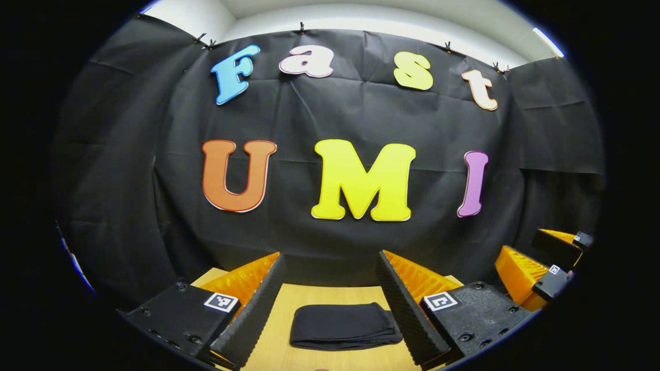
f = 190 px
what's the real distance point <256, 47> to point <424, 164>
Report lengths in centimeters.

About 87.1 cm

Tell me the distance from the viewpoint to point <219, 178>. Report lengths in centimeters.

About 58.4 cm

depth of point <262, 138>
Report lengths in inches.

About 23.1 in

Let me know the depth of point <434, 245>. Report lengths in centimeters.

About 61.4 cm

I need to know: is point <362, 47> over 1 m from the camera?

No

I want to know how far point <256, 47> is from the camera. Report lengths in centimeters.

About 54.0 cm

